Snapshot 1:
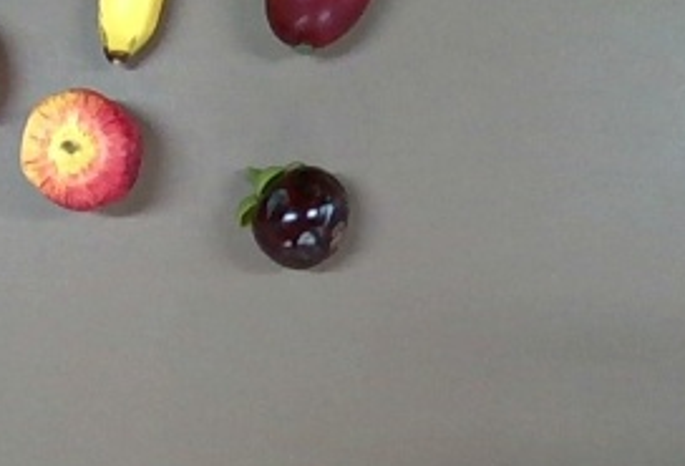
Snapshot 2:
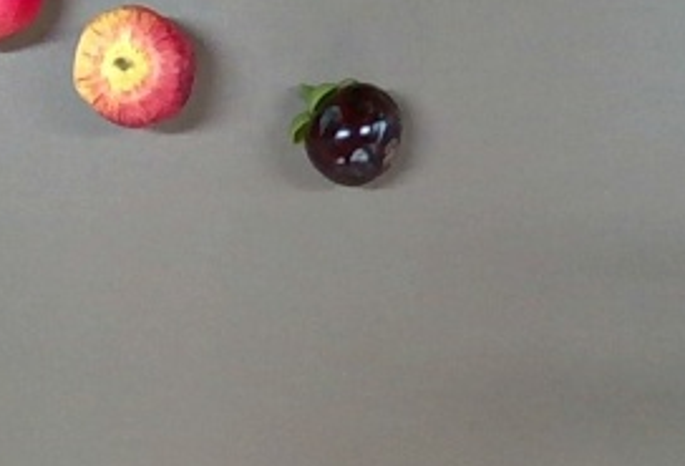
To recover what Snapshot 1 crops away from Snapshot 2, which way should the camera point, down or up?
down
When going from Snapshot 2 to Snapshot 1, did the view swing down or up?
up
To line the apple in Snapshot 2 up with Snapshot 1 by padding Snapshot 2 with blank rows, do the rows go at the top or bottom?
top
